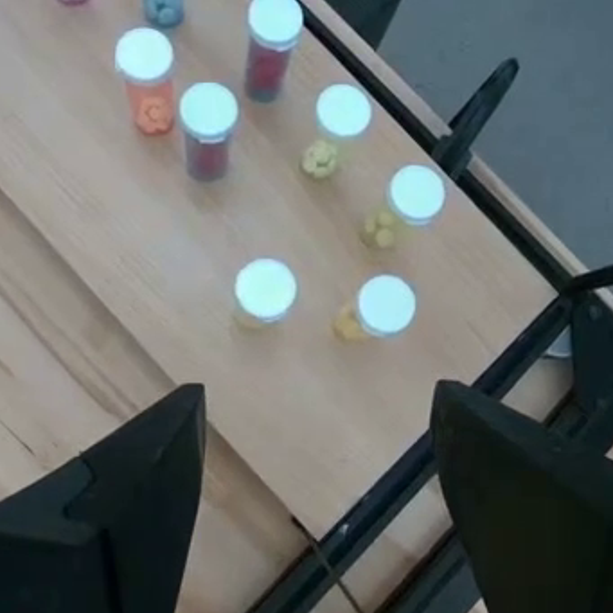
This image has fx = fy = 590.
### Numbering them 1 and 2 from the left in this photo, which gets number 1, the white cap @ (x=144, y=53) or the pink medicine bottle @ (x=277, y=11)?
the white cap

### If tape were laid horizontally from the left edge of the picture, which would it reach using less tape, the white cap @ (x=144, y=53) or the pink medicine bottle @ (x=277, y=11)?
the white cap

